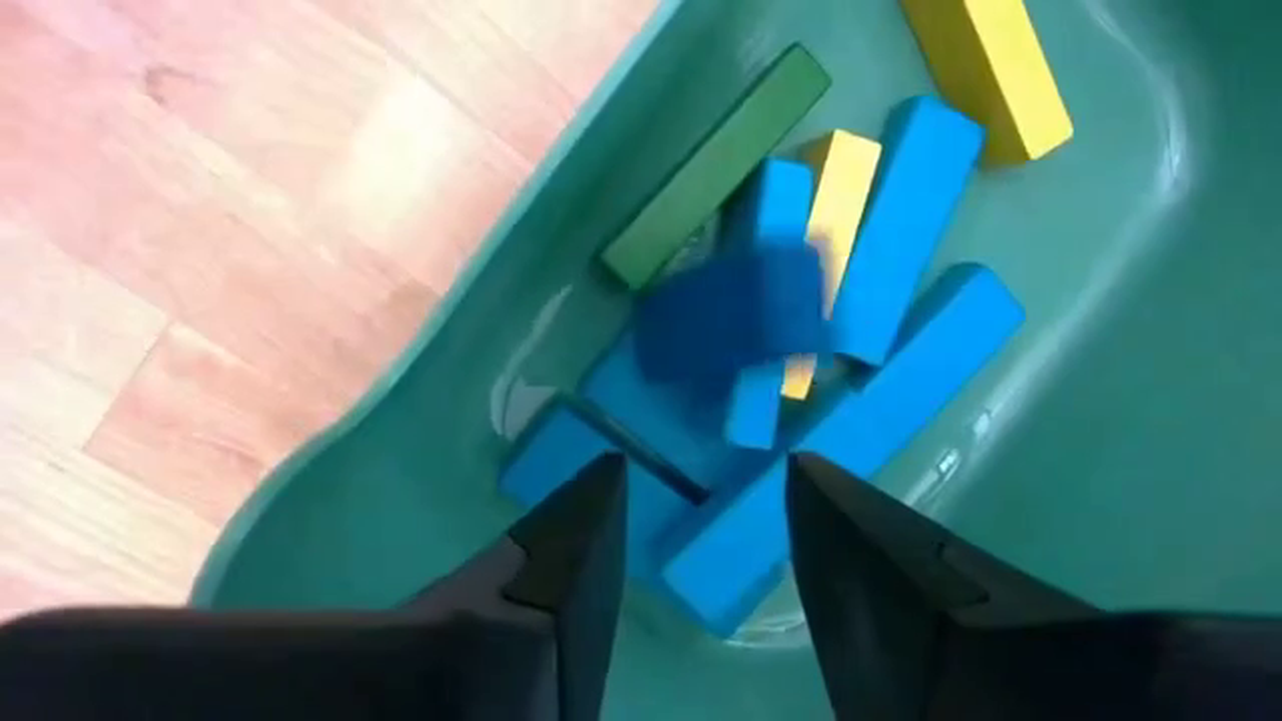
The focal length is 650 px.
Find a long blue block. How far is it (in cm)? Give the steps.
Location: (932, 139)
Endpoints: (856, 357), (945, 106)
Span in the image = sqrt((945 - 856)**2 + (357 - 106)**2) = 266 px
True span ~ 7.5 cm
Distance = focal length * true span / span in the image = 650 * 7.5 / 266 = 18.3 cm
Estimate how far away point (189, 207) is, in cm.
17.5
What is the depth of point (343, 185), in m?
0.179
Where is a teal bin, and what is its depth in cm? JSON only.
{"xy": [1092, 463], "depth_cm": 19.2}
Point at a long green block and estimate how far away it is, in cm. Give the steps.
Location: (794, 81)
Endpoints: (615, 273), (815, 60)
Span in the image = sqrt((815 - 615)**2 + (273 - 60)**2) = 292 px
True span ~ 7.8 cm
Distance = focal length * true span / span in the image = 650 * 7.8 / 292 = 17.4 cm
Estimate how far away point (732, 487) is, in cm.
19.0
